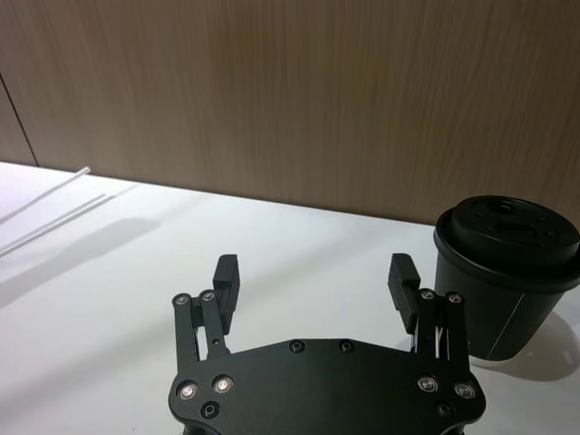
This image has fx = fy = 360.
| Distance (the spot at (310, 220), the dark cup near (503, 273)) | 25.3 centimetres |
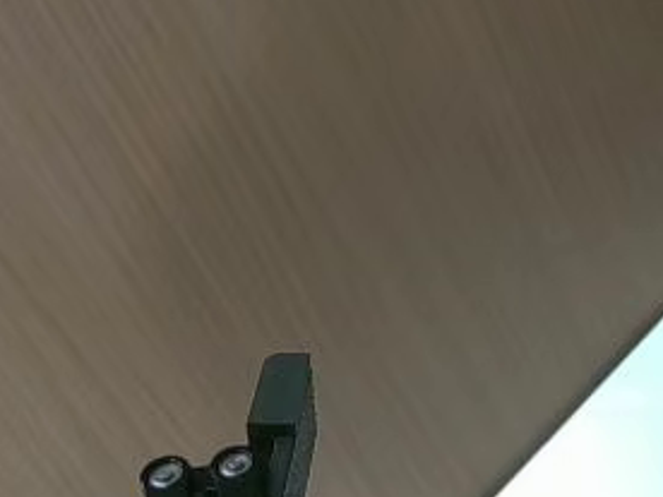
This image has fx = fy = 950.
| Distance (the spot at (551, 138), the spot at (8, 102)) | 27.1 centimetres |
